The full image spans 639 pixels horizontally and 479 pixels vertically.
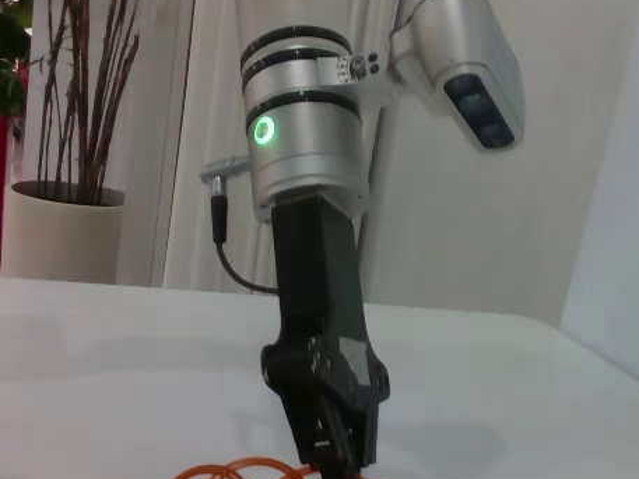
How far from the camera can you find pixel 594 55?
107.1 centimetres

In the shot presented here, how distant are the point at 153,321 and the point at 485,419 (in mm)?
286

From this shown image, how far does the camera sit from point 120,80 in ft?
7.334

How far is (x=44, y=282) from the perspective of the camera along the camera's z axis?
0.772m

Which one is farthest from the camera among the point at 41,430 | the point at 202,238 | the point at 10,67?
the point at 10,67

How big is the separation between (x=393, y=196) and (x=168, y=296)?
1025 mm

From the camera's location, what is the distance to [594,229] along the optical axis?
2.824 feet

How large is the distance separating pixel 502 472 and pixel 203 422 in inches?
7.41

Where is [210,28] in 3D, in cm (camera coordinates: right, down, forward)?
(-22.5, -43.6, 178.6)

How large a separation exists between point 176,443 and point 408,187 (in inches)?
48.37

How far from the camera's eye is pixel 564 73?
1147mm

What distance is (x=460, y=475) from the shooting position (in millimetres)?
504

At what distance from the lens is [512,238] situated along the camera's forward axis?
1.220 m

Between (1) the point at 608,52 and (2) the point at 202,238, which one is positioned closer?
(1) the point at 608,52

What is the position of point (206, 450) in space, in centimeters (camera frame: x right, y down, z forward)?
(-6.5, 12.2, 48.8)

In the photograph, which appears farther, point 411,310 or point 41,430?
point 411,310

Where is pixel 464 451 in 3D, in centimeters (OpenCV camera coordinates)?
(9.3, 13.7, 53.7)

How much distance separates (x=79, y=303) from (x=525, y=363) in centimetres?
39.0

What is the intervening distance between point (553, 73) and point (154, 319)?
2.350 ft

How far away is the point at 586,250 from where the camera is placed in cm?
86.9

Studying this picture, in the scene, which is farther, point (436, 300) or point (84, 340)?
point (436, 300)

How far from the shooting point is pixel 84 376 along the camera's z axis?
572mm

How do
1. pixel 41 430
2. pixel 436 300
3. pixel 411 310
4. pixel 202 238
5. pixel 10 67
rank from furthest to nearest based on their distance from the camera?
pixel 10 67 → pixel 202 238 → pixel 436 300 → pixel 411 310 → pixel 41 430
